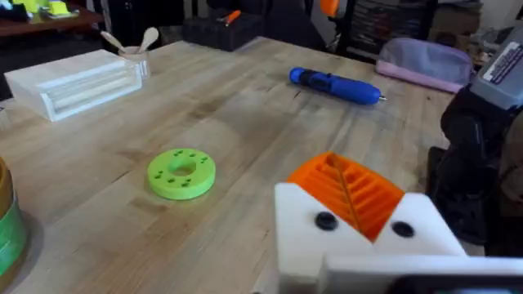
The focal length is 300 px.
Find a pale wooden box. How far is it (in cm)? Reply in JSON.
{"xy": [60, 86], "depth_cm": 50.3}
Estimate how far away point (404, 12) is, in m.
1.601
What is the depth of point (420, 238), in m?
0.104
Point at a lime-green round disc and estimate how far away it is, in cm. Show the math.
Location: (182, 168)
Edge pixels: (147, 174), (215, 174)
Apparent span = 215 - 147 = 68 px
Physical span ≈ 8.7 cm
Depth = focal length * physical span / apparent span = 300 * 8.7 / 68 = 38.4 cm
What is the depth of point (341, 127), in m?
0.564
